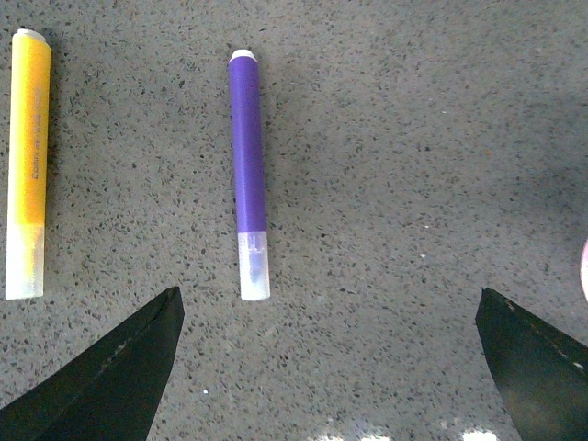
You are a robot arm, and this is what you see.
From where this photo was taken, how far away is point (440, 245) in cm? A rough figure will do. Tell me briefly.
21 cm, roughly.
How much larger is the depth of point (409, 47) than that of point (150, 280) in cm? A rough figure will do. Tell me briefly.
My estimate is 3 cm.
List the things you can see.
Yellow marker, purple pen, two dark gripper fingers, part of a pale pink object, speckled grey surface
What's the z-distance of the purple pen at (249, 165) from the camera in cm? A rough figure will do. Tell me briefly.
It's 19 cm away.
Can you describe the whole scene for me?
Two pen-like items, one yellow and one purple, lie roughly parallel on a dark grey speckled surface, each with a pale end pointing towards the bottom of the photo. Two dark gripper fingers reach in from the lower corners. Part of a pale pink object shows at the right edge, and there are some bright white patches along the bottom.
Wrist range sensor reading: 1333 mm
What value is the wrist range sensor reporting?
The wrist range sensor is reporting 1333 mm.
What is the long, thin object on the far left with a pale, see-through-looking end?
It looks like a yellow marker or highlighter with a pale cap.
